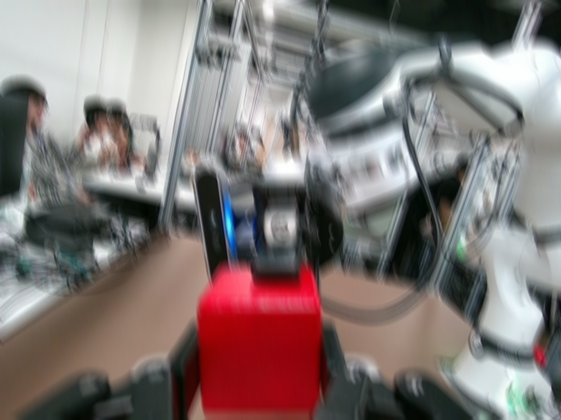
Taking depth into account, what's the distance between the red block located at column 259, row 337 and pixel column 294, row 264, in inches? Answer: 1.4 in
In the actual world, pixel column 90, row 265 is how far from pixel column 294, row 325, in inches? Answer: 38.3 in
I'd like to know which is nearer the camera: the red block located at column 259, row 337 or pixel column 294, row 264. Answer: The red block located at column 259, row 337
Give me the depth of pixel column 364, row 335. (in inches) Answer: 37.4 in
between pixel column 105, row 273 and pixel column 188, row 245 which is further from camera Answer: Pixel column 188, row 245
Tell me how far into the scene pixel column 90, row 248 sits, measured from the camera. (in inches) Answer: 39.9 in
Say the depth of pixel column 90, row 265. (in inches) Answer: 36.8 in
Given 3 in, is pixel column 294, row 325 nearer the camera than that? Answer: No
